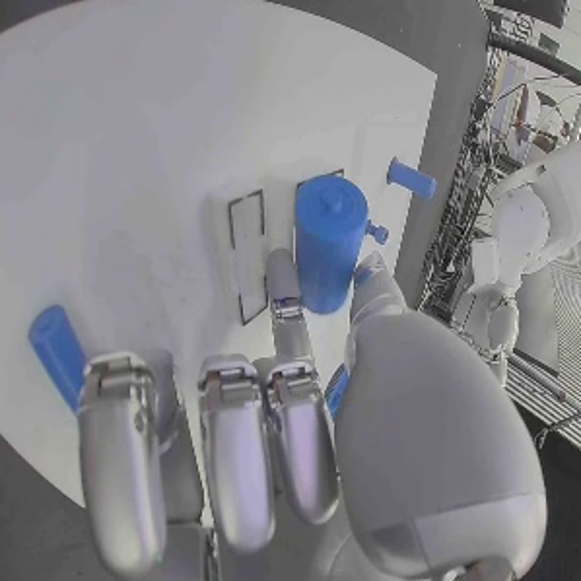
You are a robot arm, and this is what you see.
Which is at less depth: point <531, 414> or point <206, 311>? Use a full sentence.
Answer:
Point <531, 414> and point <206, 311> differ in depth, and the closer of them is point <206, 311>.
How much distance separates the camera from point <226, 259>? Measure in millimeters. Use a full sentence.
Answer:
Point <226, 259> appears at a camera distance of 129 mm.
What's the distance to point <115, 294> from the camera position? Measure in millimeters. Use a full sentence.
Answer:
In camera coordinates, point <115, 294> has a depth of 92 mm.
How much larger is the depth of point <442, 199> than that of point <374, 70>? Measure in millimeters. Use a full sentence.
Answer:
From the viewpoint, point <442, 199> is farther than point <374, 70> by approximately 335 mm.
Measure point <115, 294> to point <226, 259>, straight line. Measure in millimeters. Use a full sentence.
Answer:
A straight line from point <115, 294> to point <226, 259> would be 53 mm long.
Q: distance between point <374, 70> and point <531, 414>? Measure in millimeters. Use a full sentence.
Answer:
The distance of point <374, 70> from point <531, 414> is about 1317 mm.
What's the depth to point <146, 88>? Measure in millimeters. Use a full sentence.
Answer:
The distance from the camera to point <146, 88> is 76 mm.
